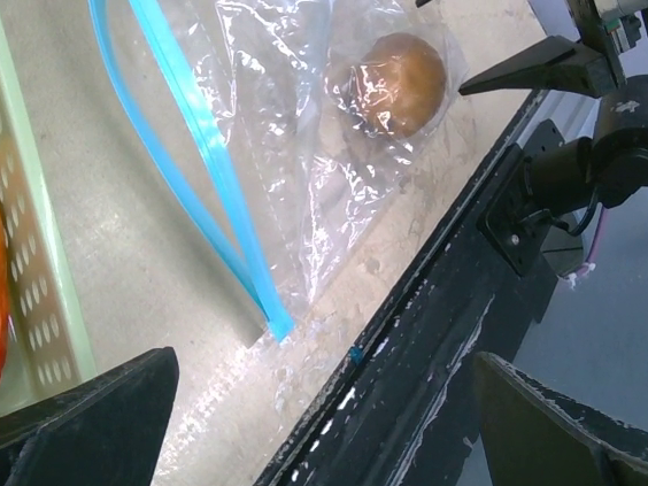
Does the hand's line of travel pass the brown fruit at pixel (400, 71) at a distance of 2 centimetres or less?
nope

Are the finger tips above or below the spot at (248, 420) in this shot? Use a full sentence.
In the shot, the finger tips are above the spot at (248, 420).

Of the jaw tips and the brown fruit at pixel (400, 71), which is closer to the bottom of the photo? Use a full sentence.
The jaw tips are nearer the bottom of the photo than the brown fruit at pixel (400, 71).

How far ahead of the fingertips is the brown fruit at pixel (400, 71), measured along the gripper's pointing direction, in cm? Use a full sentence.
Along the gripper's pointing direction, the brown fruit at pixel (400, 71) lies ahead of the fingertips by 26.0 centimetres.

